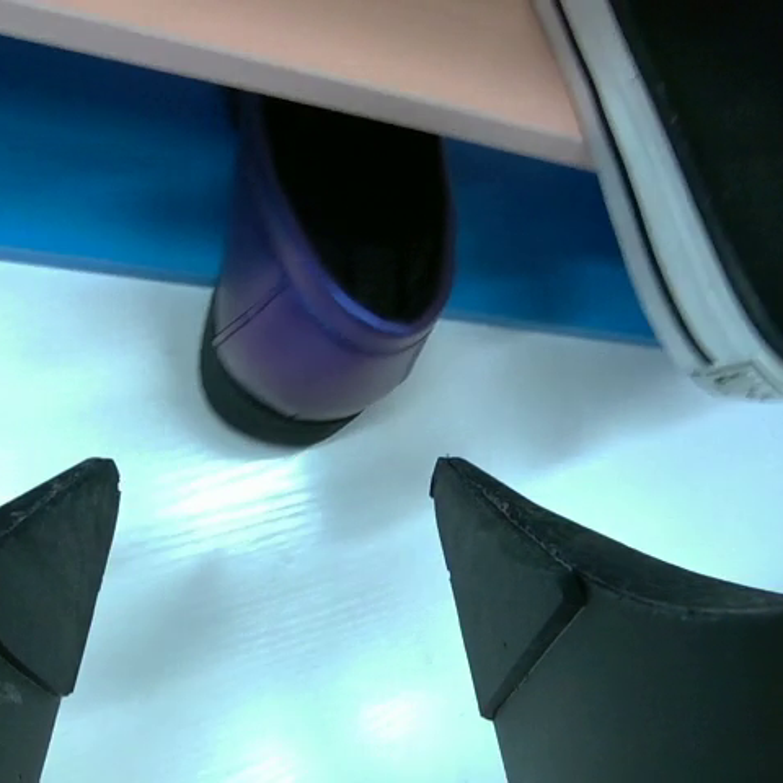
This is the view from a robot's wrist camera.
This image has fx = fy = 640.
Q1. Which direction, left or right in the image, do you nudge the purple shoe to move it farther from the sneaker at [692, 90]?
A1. Left.

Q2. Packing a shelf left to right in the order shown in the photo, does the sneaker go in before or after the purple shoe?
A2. After.

